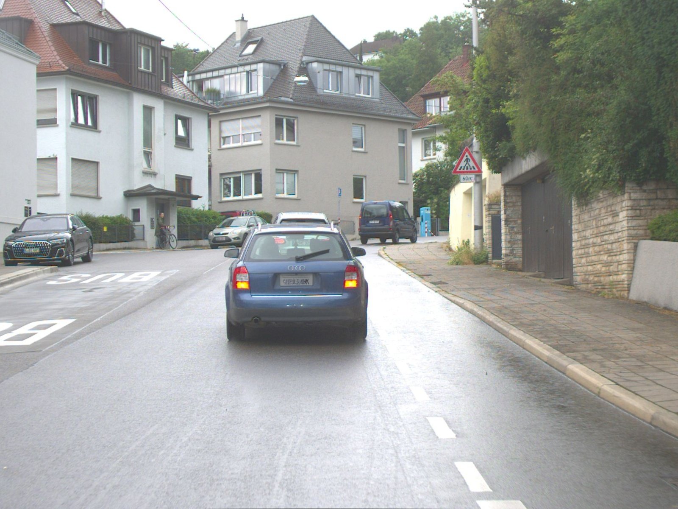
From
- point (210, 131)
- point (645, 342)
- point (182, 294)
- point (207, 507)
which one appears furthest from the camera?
point (210, 131)

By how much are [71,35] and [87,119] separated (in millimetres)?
4354

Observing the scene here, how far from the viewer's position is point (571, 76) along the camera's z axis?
25891 mm

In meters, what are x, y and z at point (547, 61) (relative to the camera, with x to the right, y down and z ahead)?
(3.85, -3.53, 26.79)

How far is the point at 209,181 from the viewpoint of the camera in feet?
244

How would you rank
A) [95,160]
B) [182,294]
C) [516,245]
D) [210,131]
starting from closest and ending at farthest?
[182,294] < [516,245] < [95,160] < [210,131]

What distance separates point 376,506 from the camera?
786cm

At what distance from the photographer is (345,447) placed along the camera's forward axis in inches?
387

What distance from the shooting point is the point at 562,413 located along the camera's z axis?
11543mm

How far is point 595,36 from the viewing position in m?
25.4

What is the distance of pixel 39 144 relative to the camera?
54.8 m

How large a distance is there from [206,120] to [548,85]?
48.7 m

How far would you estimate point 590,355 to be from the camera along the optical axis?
14.8 m

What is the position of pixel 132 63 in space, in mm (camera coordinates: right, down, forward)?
(-9746, -8932, 68293)

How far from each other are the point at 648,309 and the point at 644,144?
3031 mm

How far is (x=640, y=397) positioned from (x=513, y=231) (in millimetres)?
27048

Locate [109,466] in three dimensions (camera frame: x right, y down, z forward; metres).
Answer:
(-1.44, 1.32, 9.11)

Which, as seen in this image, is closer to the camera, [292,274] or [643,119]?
[292,274]

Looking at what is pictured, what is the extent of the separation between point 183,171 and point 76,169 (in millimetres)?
9394

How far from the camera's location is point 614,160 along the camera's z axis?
23.2 metres

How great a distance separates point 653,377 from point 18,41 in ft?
142

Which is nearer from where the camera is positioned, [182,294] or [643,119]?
[643,119]

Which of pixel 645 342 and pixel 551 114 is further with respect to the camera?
pixel 551 114
